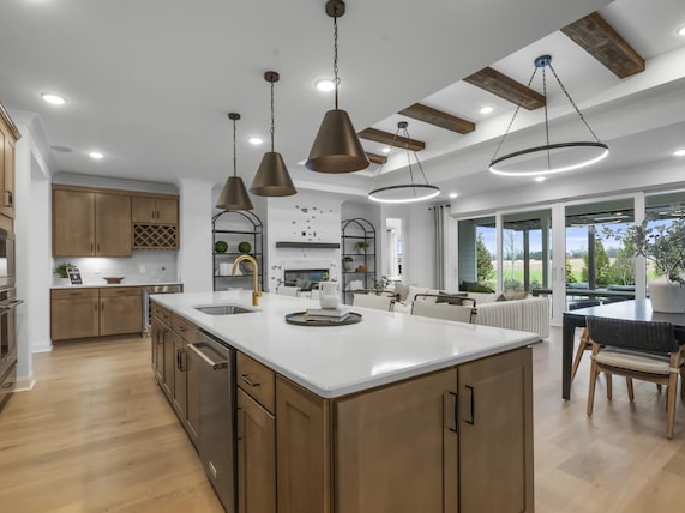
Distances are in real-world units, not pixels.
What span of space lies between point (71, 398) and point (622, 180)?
7.40 metres

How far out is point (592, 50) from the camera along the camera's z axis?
9.72ft

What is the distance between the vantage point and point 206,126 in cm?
379

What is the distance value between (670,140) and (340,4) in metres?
4.24

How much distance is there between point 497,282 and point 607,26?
214 inches

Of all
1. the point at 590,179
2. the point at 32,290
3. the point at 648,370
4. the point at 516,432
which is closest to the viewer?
the point at 516,432

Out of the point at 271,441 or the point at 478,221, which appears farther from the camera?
the point at 478,221

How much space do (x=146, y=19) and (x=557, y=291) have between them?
6879 millimetres

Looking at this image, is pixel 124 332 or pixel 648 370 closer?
pixel 648 370

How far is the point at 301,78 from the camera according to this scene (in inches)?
112

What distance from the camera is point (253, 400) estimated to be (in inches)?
53.9

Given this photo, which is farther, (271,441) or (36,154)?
(36,154)

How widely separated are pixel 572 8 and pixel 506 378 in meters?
2.07

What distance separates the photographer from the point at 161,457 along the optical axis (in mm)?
2208

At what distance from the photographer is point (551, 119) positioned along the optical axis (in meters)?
4.02

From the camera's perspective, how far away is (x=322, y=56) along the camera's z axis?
2.55 m

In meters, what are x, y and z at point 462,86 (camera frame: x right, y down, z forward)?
(1.20, -1.70, 3.71)

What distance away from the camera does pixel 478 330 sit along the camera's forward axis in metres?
1.80

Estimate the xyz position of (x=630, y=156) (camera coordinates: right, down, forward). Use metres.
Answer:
(3.73, -1.30, 4.89)

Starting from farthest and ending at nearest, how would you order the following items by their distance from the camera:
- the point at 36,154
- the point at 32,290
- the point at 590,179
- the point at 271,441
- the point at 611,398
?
the point at 590,179 > the point at 32,290 > the point at 36,154 > the point at 611,398 > the point at 271,441

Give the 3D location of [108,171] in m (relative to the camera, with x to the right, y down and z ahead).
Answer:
(-3.62, -1.31, 5.50)

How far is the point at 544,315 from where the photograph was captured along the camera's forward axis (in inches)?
207

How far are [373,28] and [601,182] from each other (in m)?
5.25
